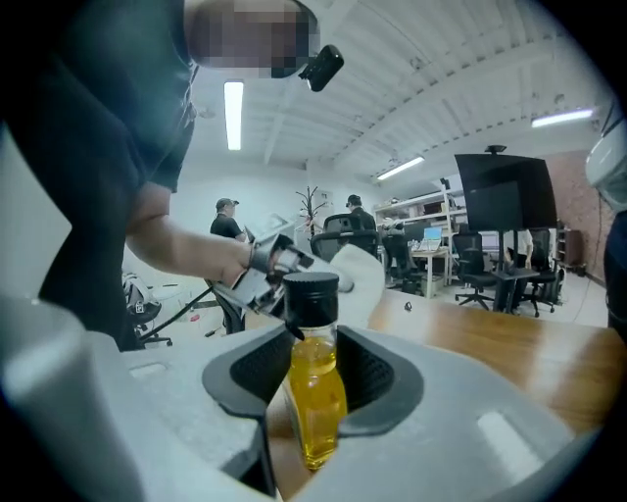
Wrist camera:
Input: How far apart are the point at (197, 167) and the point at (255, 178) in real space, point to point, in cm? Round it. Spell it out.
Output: One hundred twenty-two centimetres
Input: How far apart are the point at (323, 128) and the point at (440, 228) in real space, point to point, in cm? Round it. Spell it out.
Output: Two hundred sixty-six centimetres
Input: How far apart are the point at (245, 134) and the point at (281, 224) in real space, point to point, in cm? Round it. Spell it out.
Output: Two hundred ninety-one centimetres
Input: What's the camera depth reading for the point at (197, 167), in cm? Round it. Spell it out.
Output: Two hundred twenty-three centimetres
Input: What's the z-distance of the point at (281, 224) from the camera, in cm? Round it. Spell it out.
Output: Twenty-three centimetres
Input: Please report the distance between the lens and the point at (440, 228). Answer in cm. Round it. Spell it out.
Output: Two hundred six centimetres
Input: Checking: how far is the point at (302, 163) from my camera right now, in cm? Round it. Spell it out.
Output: Three hundred twenty centimetres
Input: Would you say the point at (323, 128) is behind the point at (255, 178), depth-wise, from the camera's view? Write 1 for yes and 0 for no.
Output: 0
